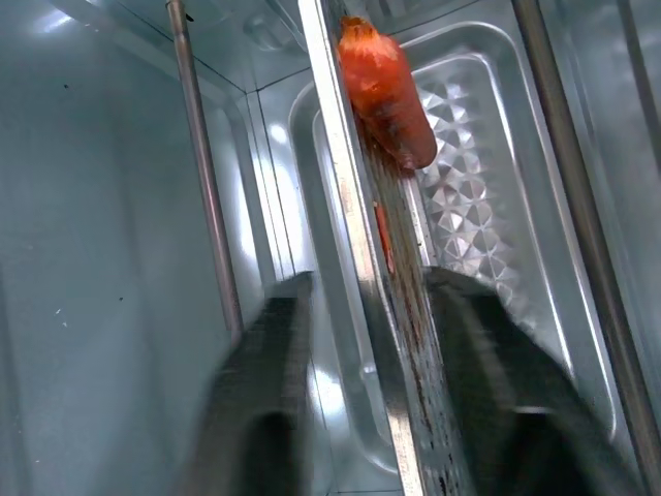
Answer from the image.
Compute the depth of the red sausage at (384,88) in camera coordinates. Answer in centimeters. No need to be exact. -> 11
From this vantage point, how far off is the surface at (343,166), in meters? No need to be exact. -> 0.08
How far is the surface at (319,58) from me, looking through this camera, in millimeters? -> 84
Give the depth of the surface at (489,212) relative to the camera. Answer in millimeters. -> 224
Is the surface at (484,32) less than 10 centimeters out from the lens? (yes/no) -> no
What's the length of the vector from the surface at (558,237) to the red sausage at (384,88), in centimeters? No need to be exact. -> 15
